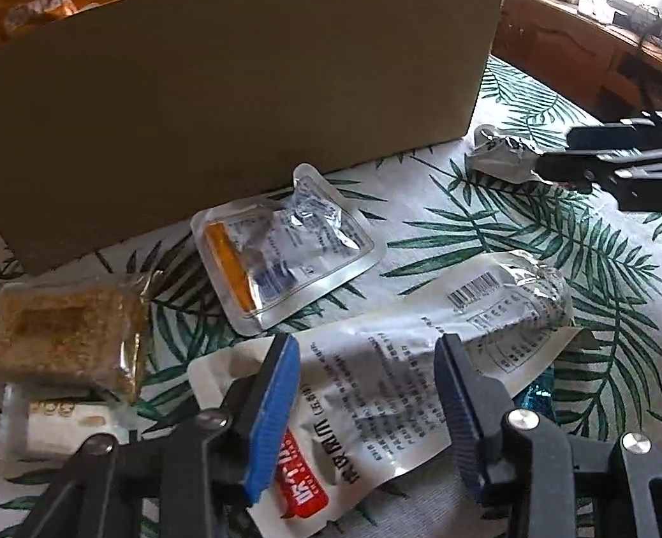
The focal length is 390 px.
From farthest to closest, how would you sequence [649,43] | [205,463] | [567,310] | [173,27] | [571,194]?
[649,43] > [571,194] > [567,310] > [173,27] > [205,463]

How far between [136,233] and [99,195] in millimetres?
34

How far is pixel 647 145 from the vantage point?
18.8cm

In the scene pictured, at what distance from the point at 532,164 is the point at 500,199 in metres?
0.035

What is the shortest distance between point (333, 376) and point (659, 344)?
0.566 ft

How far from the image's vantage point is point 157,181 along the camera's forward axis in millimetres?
176

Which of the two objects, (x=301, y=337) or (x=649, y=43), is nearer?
(x=301, y=337)

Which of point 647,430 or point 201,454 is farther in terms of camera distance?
point 647,430

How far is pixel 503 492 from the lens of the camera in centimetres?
6.2

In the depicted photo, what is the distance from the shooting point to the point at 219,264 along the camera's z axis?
0.561ft

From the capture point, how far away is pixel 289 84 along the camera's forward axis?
0.557 feet

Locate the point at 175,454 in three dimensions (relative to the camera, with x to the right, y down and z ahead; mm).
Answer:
(-33, 39, 71)

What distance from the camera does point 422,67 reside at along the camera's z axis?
0.197m

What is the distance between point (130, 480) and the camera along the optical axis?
6.9 centimetres

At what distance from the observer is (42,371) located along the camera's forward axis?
124mm

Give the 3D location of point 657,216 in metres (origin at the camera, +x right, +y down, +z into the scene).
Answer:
(0.247, -0.037, 0.220)

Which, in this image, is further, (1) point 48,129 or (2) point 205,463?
(1) point 48,129

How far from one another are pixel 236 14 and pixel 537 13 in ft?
4.545

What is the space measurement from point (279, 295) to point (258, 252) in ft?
0.071

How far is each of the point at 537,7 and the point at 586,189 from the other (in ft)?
4.232

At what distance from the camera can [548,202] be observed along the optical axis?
22.3 cm

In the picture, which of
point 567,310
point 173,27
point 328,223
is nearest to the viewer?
point 173,27

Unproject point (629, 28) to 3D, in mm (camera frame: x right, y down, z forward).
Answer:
(1090, -886, 926)
